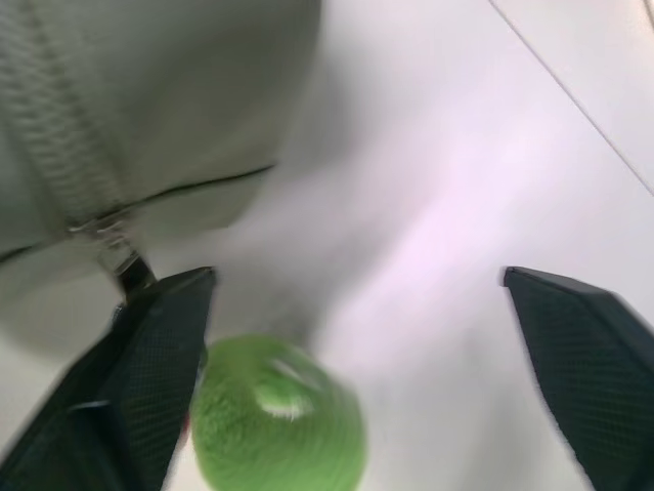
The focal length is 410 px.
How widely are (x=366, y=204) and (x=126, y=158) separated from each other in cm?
13.3

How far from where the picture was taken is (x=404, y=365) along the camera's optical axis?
180 mm

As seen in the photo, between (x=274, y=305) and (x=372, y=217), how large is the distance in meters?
0.065

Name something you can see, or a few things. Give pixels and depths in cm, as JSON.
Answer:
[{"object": "green plush keychain", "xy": [278, 430], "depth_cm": 11.9}, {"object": "zipper slider", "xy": [113, 238], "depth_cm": 9.3}]

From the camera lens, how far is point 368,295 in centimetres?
18.8

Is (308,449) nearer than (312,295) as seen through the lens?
Yes

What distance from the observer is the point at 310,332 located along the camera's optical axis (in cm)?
17.5

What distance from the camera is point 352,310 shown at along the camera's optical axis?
0.184m

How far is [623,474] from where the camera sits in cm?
6.5

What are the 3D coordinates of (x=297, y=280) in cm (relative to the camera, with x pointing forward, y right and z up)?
(17.9, -1.3, -1.5)

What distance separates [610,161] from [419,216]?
0.154 meters

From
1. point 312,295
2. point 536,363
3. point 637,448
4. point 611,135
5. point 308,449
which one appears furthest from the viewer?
point 611,135

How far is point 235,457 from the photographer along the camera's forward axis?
4.53 inches

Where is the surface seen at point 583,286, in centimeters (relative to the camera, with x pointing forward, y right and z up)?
(8.1, 5.2, -0.8)

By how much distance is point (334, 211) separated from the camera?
19.3 centimetres

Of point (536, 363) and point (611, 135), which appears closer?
point (536, 363)

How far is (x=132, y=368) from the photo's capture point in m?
0.062

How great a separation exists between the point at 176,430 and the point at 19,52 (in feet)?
0.226
